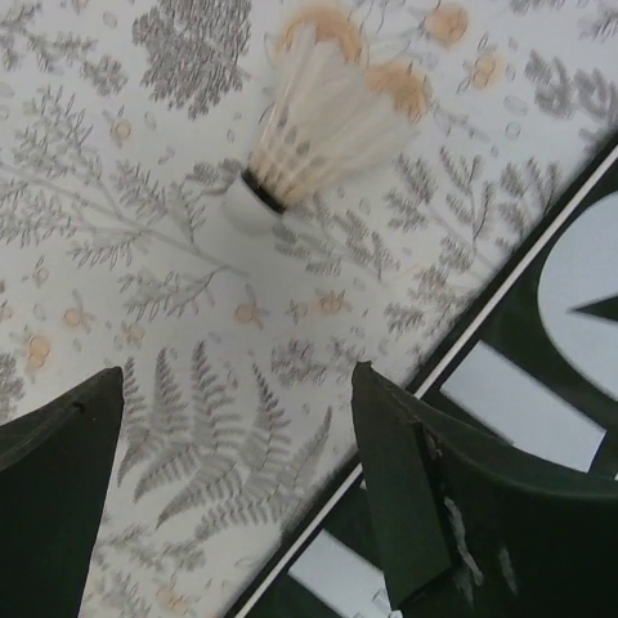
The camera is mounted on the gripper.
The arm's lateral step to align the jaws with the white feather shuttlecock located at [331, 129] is 1.4 inches to the right.
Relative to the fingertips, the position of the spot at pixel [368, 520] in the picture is lower.
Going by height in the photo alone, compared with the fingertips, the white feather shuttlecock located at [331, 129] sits higher.
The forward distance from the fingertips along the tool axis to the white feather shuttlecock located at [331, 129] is 3.9 inches.
